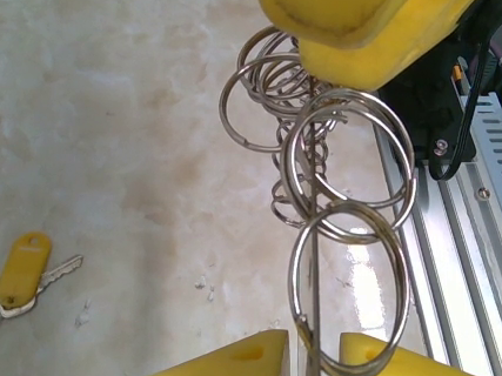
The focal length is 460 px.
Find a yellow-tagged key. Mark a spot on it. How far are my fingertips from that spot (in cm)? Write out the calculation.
Where the fingertips would meet: pixel (315, 354), depth ≈ 9.4 cm
Yellow-tagged key: pixel (18, 284), depth ≈ 27.5 cm
Ahead = object depth − fingertip depth = 27.5 − 9.4 = 18.1 cm
Right of the fingertips ≈ -17.7 cm
Down from the fingertips ≈ 2.5 cm
Distance = √(ahead² + right² + down²) = √(18.1² + (-17.7)² + 2.5²) = 25.4 cm
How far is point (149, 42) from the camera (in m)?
0.391
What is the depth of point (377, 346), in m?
0.085
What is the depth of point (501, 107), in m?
0.429
